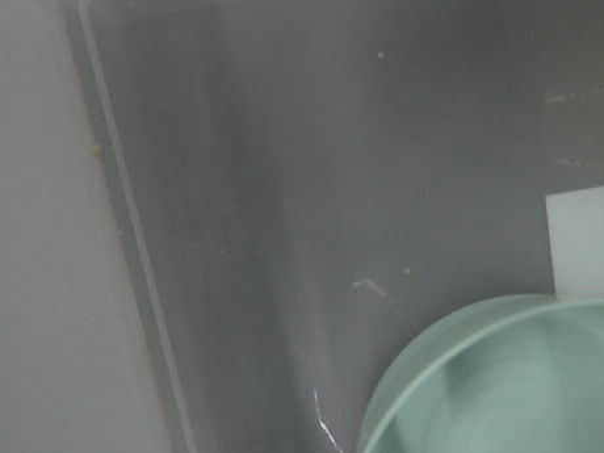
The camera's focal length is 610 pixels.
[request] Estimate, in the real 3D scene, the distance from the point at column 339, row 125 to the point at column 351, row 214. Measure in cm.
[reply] 2.7 centimetres
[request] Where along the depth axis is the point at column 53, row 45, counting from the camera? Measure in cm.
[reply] 17.0 centimetres
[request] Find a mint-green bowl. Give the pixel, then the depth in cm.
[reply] column 549, row 410, 19.2 centimetres
